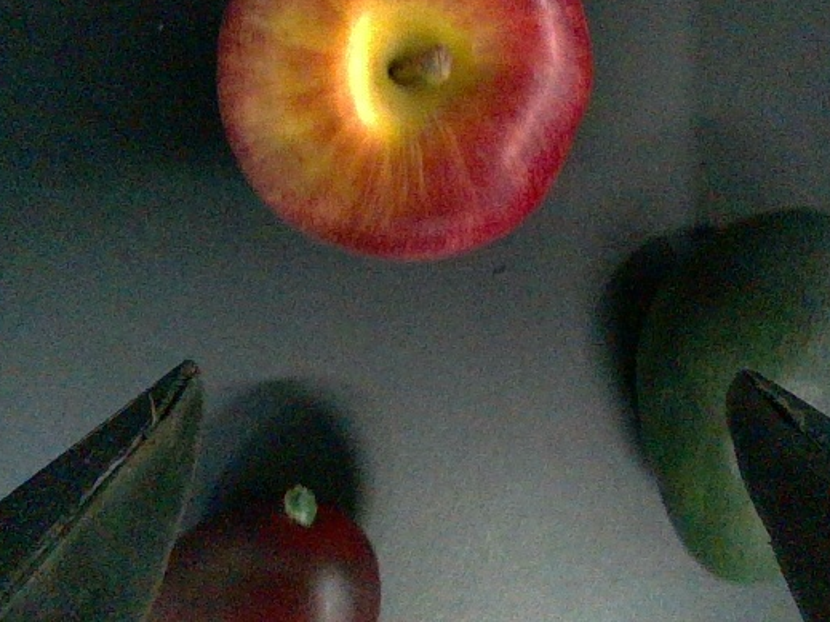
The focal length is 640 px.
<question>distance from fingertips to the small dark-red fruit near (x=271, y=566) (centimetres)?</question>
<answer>8.4 cm</answer>
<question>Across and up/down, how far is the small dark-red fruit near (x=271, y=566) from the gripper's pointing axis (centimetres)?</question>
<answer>left: 4.1 cm, down: 7.1 cm</answer>
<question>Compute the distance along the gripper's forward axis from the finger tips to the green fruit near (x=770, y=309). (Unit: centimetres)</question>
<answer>4.3 cm</answer>
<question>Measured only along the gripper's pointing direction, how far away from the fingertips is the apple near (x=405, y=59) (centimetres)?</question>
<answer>4.2 cm</answer>
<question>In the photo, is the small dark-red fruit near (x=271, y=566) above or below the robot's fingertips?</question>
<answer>below</answer>
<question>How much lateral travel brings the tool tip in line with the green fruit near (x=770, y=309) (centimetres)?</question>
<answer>right: 7.4 cm</answer>
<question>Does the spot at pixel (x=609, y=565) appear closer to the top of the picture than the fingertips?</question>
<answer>no</answer>
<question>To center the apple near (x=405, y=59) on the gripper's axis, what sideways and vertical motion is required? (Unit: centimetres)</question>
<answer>left: 0.9 cm, up: 4.1 cm</answer>
